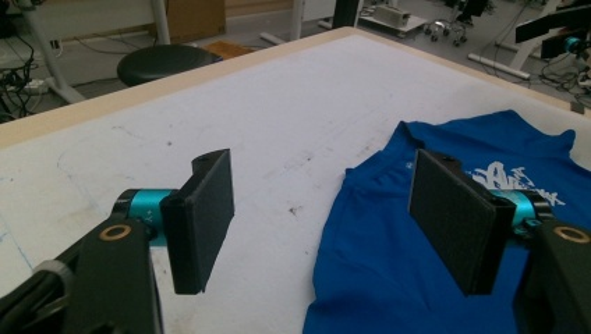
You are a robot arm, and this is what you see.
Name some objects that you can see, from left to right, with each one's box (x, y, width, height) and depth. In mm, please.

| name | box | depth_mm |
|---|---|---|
| black round stool | [117, 45, 105, 41] | 961 |
| blue t-shirt | [304, 110, 287, 224] | 230 |
| black office chair | [424, 0, 43, 46] | 2898 |

